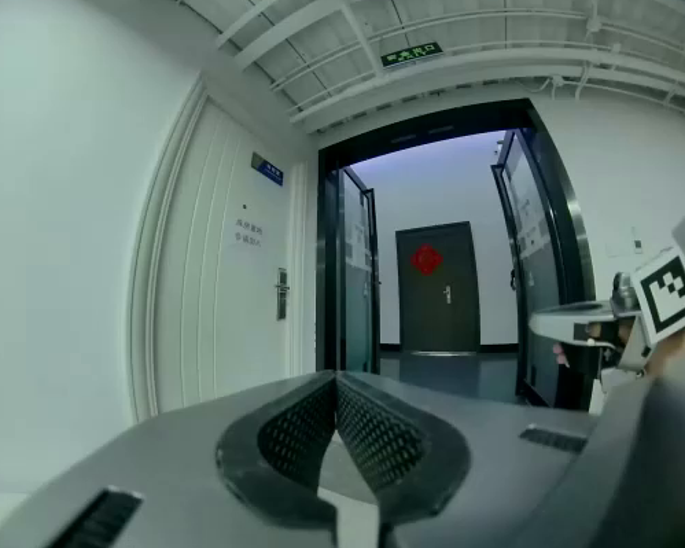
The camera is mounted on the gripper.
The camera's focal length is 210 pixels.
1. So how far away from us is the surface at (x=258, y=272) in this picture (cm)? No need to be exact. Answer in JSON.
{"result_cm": 115}
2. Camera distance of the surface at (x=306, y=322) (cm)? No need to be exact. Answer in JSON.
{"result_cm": 144}
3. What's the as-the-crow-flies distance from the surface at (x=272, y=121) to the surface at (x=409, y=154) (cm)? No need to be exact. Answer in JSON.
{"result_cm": 365}
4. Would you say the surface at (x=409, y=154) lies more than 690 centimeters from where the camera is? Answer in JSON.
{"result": false}
